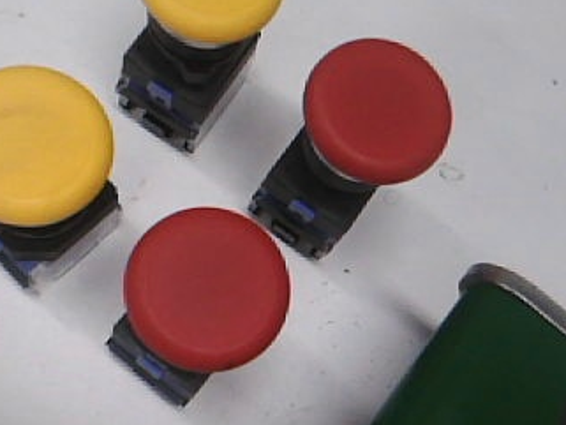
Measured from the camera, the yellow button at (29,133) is 8 inches away.
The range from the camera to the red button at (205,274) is 8 inches.
